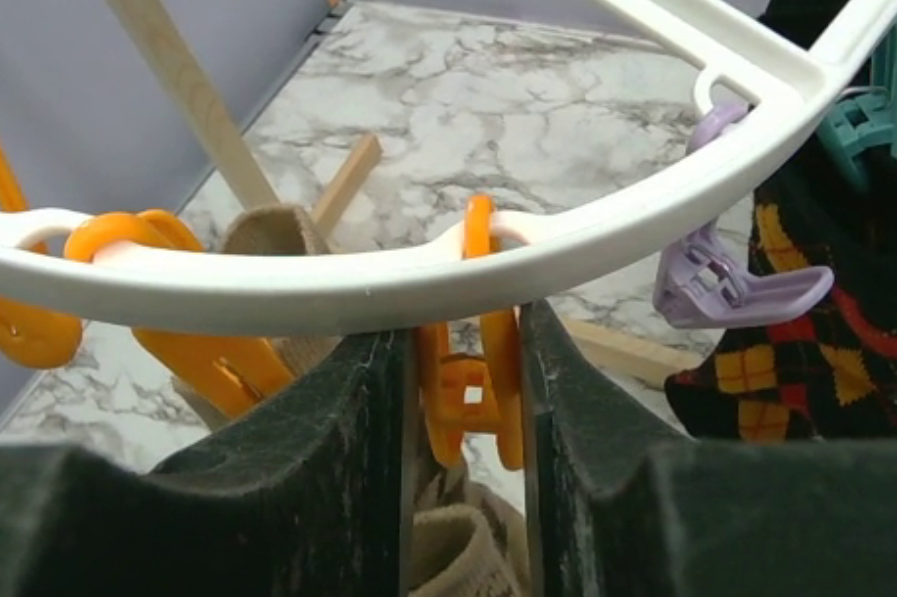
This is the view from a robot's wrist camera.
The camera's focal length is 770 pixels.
Of the dark argyle sock at pixel (x=825, y=372) or the orange clip at pixel (x=237, y=372), which would a right-moving sweep hit last?
Answer: the dark argyle sock
If motion from the orange clip at pixel (x=237, y=372)'s position to the dark argyle sock at pixel (x=825, y=372)'s position continued one more equal step, would it end up to the right or left of the dark argyle sock at pixel (x=825, y=372)?
Answer: right
If this image were rotated 180 degrees, which side of the teal clip at pixel (x=864, y=122) would the gripper be on, left or right?
Answer: right
If x were measured rightward from the left edge, which of the teal clip at pixel (x=864, y=122) and the image centre would have the higher x, the object or the centre?
Answer: the object
